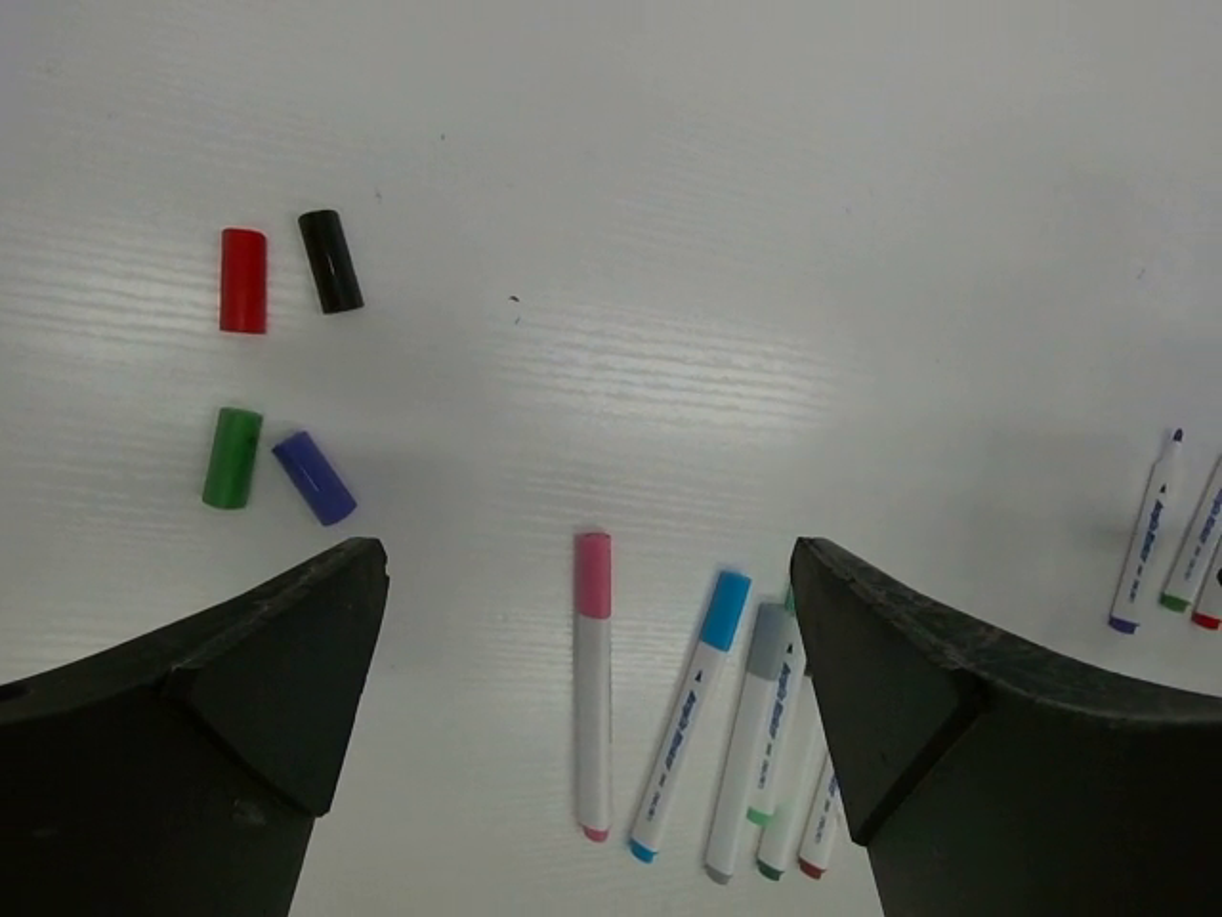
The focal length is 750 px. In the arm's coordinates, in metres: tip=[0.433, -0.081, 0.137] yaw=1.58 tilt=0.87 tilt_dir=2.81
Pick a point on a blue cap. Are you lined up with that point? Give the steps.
Blue cap: pixel (732, 587)
Going straight down, the gripper lands at: (473, 488)
Offset right in the picture: about 0.104 m
Offset up in the picture: about -0.046 m
Picture right, in the arm's axes = (cos(yaw), sin(yaw)) = (cos(1.58), sin(1.58)) = (-0.009, 1.000)
Picture up, in the arm's axes = (-sin(yaw), cos(yaw)) = (-1.000, -0.009)
Move = offset right * picture right + offset up * picture up = 0.104 * (-0.009, 1.000) + (-0.046) * (-1.000, -0.009) = (0.045, 0.104) m
Goal = tip + move = (0.433, -0.081) + (0.045, 0.104) = (0.478, 0.023) m
Distance to move = sqrt(0.045^2 + 0.104^2) = 0.113 m
Lined up (within 0.02 m)? 0.113 >= 0.02, so no
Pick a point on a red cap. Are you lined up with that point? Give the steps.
Red cap: pixel (592, 545)
Going straight down, the gripper lands at: (473, 488)
Offset right in the picture: about 0.044 m
Offset up in the picture: about -0.023 m
Picture right, in the arm's axes = (cos(yaw), sin(yaw)) = (cos(1.58), sin(1.58)) = (-0.009, 1.000)
Picture up, in the arm's axes = (-sin(yaw), cos(yaw)) = (-1.000, -0.009)
Move = offset right * picture right + offset up * picture up = 0.044 * (-0.009, 1.000) + (-0.023) * (-1.000, -0.009) = (0.023, 0.044) m
Goal = tip + move = (0.433, -0.081) + (0.023, 0.044) = (0.456, -0.037) m
Distance to move = sqrt(0.023^2 + 0.044^2) = 0.050 m
Lined up (within 0.02 m)? 0.050 >= 0.02, so no
